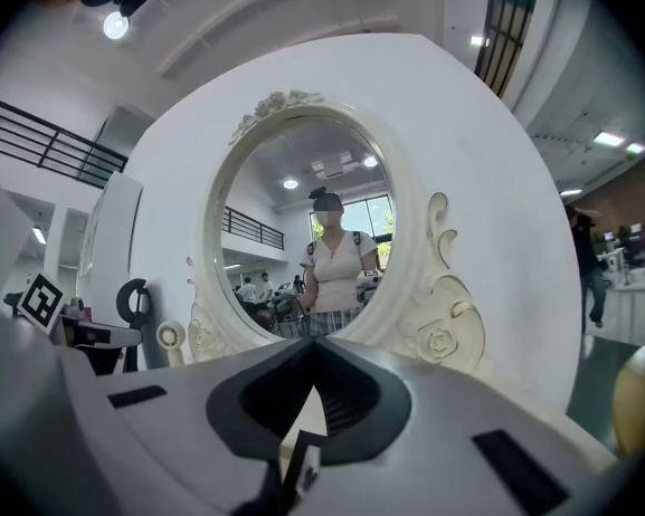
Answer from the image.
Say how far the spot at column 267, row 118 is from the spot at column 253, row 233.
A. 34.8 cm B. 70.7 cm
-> A
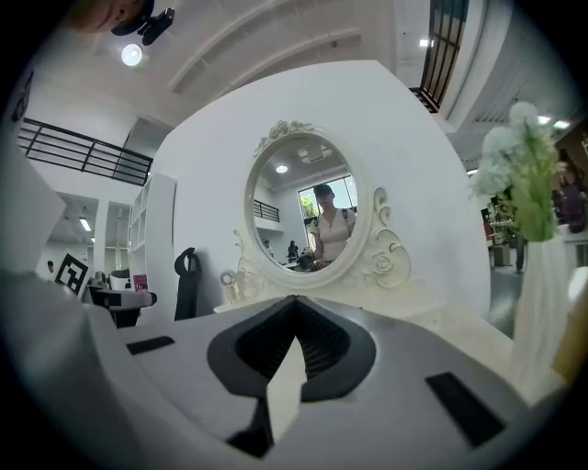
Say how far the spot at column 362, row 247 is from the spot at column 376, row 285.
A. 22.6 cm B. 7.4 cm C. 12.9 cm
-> C
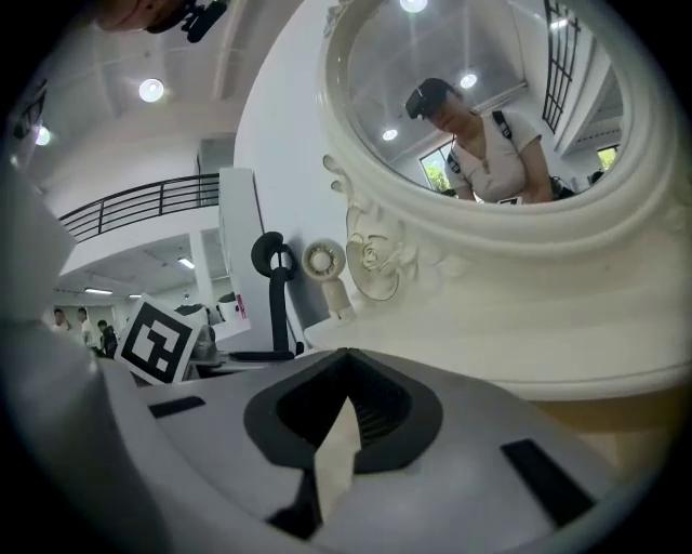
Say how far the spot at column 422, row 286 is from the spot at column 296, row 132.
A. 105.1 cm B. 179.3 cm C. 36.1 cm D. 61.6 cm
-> D
